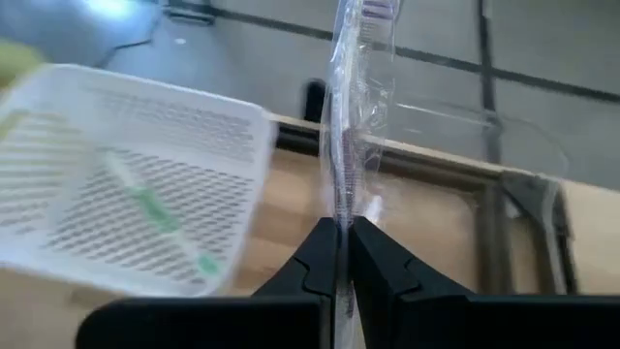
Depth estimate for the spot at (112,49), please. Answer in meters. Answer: Around 1.544 m.
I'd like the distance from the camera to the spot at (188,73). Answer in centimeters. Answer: Around 150.5 cm.
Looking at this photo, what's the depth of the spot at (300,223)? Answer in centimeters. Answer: Around 28.8 cm.
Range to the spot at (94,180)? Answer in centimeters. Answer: Around 28.6 cm.
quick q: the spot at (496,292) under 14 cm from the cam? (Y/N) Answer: N.
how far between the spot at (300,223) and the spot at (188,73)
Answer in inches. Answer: Around 57.5 in.
